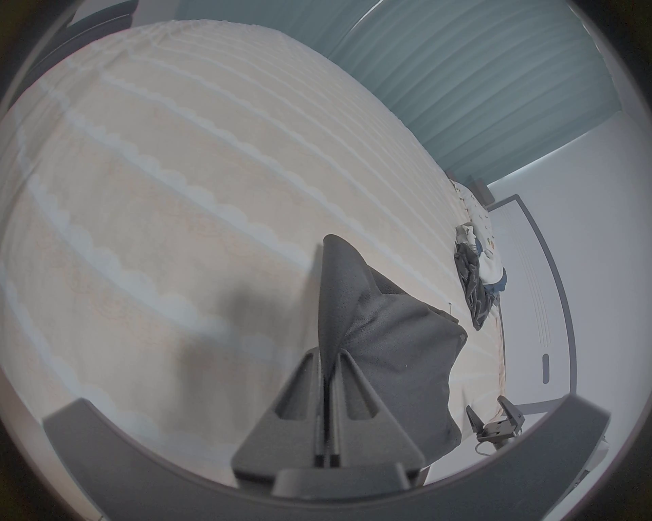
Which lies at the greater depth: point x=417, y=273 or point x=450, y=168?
Point x=450, y=168.

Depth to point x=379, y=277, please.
18.5 centimetres.

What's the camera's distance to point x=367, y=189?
25.4 centimetres.

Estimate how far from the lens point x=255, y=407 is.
9.1 centimetres.

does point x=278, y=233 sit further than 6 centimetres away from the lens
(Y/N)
Y.

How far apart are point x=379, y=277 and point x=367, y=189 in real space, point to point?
14.6 centimetres.

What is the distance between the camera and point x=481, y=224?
81.8 centimetres.

